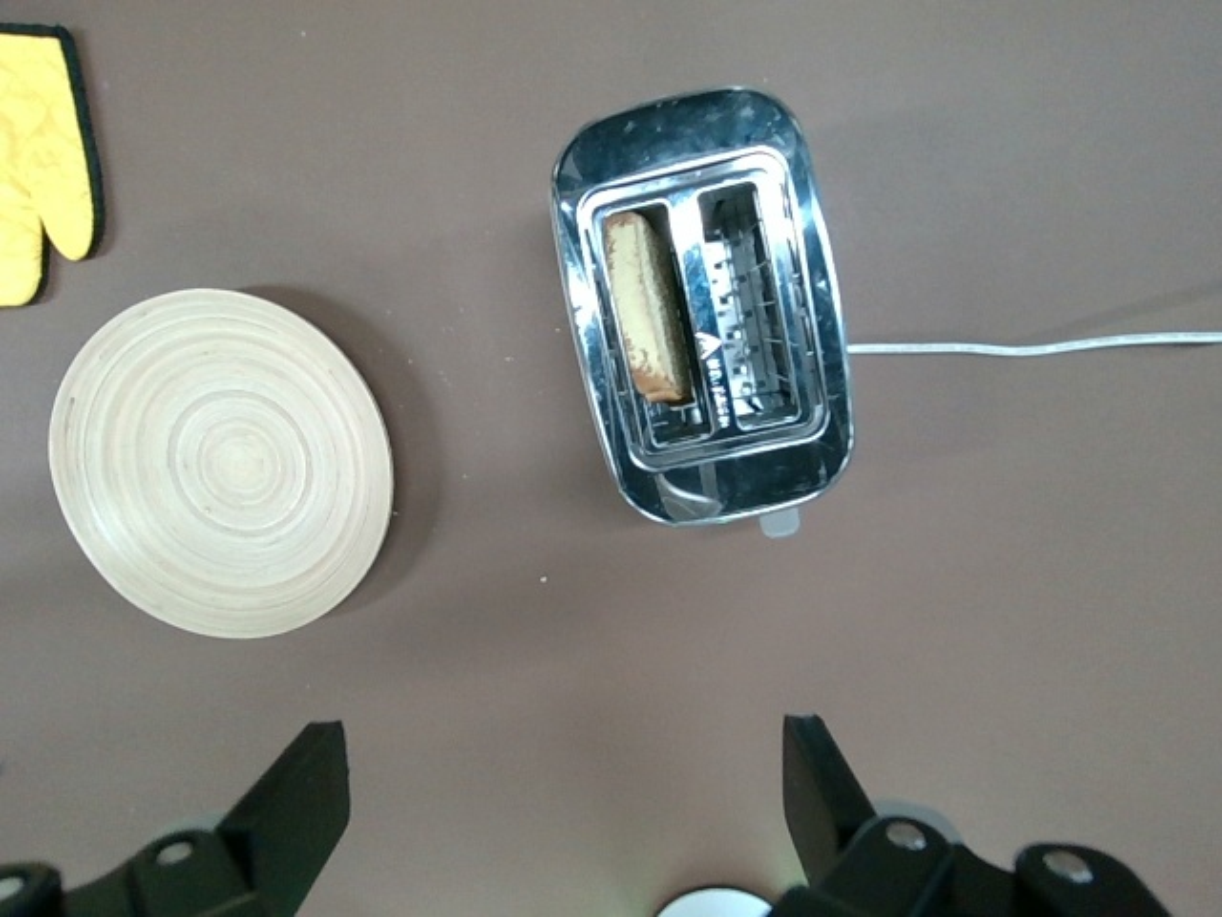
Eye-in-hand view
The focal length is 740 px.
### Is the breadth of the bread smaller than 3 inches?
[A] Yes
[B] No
A

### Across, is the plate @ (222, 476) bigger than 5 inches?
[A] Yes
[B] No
A

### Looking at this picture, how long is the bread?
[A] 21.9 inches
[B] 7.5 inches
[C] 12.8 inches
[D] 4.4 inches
D

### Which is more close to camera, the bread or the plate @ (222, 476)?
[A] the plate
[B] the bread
B

